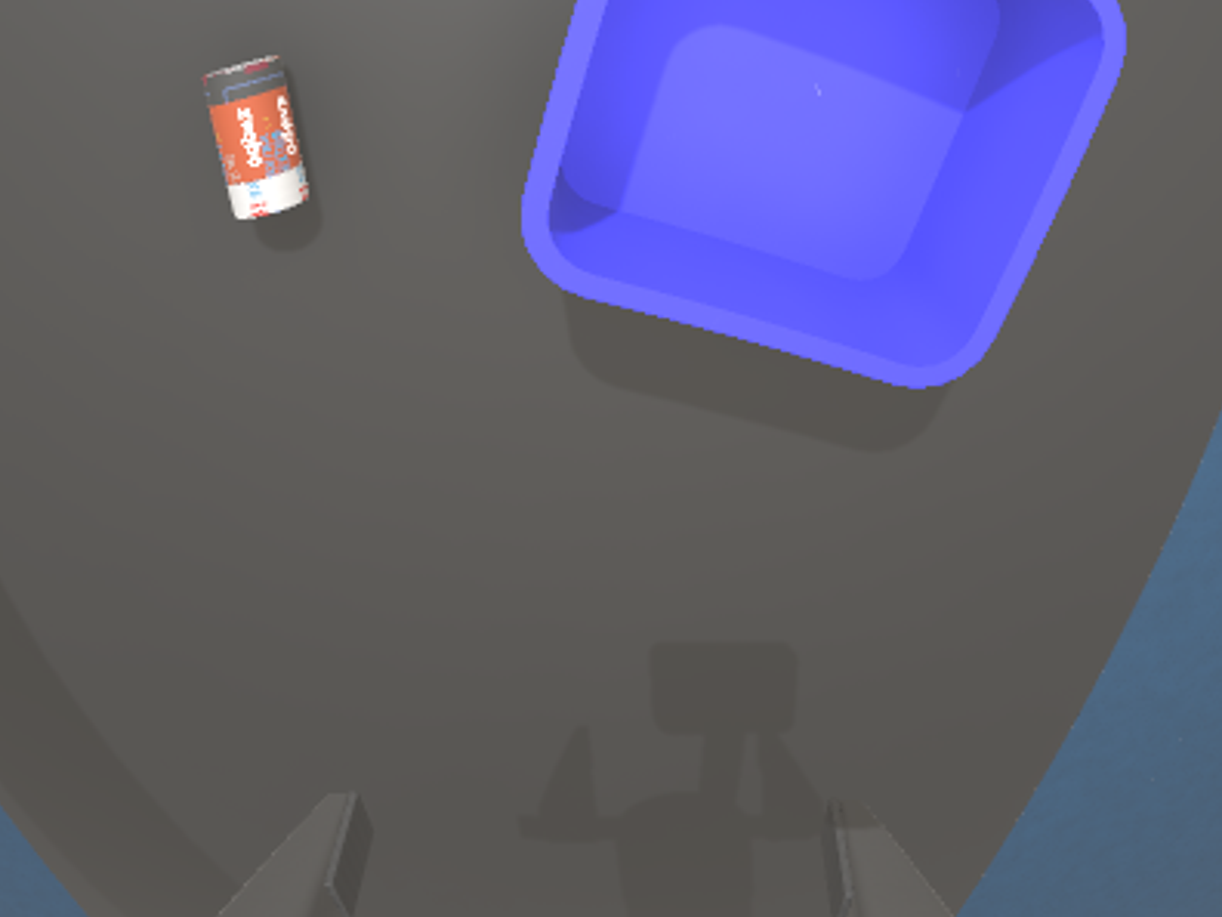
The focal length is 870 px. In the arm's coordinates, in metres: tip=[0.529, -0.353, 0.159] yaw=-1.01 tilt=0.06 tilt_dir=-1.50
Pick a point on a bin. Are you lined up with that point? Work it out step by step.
Bin: at (816, 103)
Where the gripper would land: (599, 266)
Error right in the image ≈ 0.071 m
Error up in the image ≈ 0.059 m
Image right, in the arm's axes = (cos(yaw), sin(yaw)) = (cos(-1.01), sin(-1.01)) = (0.532, -0.847)
Image up, in the arm's axes = (-sin(yaw), cos(yaw)) = (0.847, 0.532)
Move = error right × image right + error up × image up = 0.071 × (0.532, -0.847) + 0.059 × (0.847, 0.532) = (0.088, -0.029) m
Target = tip + move = (0.529, -0.353) + (0.088, -0.029) = (0.617, -0.382) m
Distance to move = √(0.088² + (-0.029)²) = 0.093 m
Lined up (within 0.02 m)? 0.093 ≥ 0.02, so no
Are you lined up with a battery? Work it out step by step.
Battery: at (257, 137)
Where the gripper would land: (599, 266)
Error right in the image ≈ -0.105 m
Error up in the image ≈ 0.062 m
Image right, in the arm's axes = (cos(yaw), sin(yaw)) = (cos(-1.01), sin(-1.01)) = (0.532, -0.847)
Image up, in the arm's axes = (-sin(yaw), cos(yaw)) = (0.847, 0.532)
Move = error right × image right + error up × image up = -0.105 × (0.532, -0.847) + 0.062 × (0.847, 0.532) = (-0.003, 0.122) m
Target = tip + move = (0.529, -0.353) + (-0.003, 0.122) = (0.526, -0.231) m
Distance to move = √((-0.003)² + 0.122²) = 0.122 m
Lined up (within 0.02 m)? 0.122 ≥ 0.02, so no
